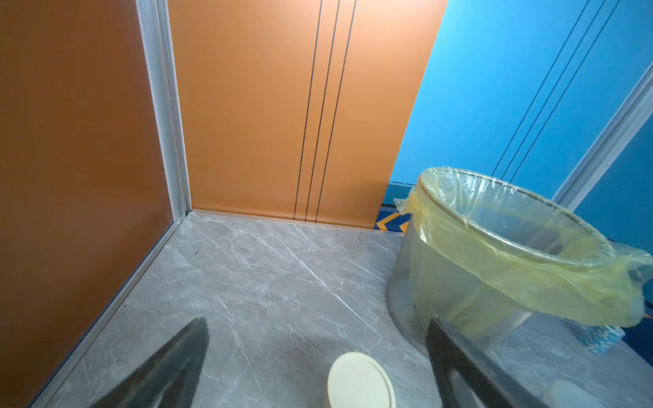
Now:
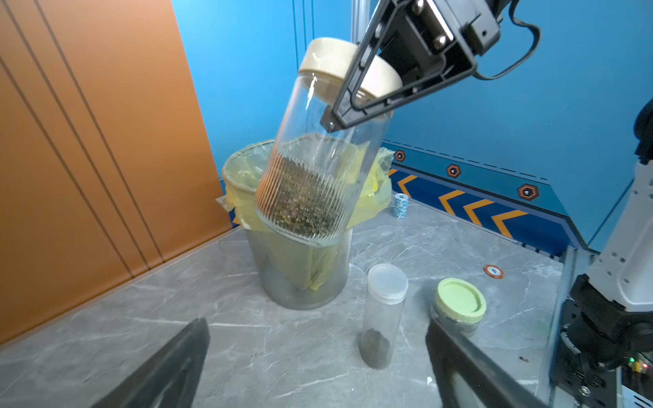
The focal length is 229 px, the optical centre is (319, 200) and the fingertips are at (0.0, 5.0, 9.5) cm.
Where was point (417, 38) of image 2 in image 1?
out of view
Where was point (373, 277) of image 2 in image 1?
[560, 396]
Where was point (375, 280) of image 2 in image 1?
[560, 400]
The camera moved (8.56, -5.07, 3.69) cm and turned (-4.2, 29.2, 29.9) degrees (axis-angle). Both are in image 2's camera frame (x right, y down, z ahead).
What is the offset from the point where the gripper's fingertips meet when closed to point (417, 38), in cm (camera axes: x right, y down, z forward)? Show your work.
Same point in image 1: out of view, so can't triangulate
Estimated depth ~ 13.5 cm
Right of the camera ~ 5.8 cm
Down from the camera ~ -9.0 cm
From the fingertips = (right, down, depth) - fingertips = (5.8, -9.0, 13.5) - (0.0, 5.0, 9.5) = (5.8, -14.0, 4.0) cm
Between the fingers? no
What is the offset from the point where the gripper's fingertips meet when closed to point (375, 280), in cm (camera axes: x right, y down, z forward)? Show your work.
Same point in image 1: (560, 400)
Lens distortion: small
With the camera's turn undone = (560, 400) rotated by (4.2, -29.2, -29.9) degrees = (425, 245)
Disparity in x = 425 - 375 = 50 px
Pixels from centre = 425 - 319 = 106 px
Depth = (focal length * move right - pixels from centre * move ahead) / disparity = (229 * 8.56 - 106 * 3.69) / 50 = (1960.24 - 391.14) / 50 = 1569.1 / 50 = 31.4 cm
Right of the camera ~ 7.6 cm
Down from the camera ~ 10.3 cm
From the fingertips = (right, down, depth) - fingertips = (7.6, 10.3, 31.4) - (0.0, 5.0, 9.5) = (7.6, 5.3, 21.9) cm
Between the fingers? no
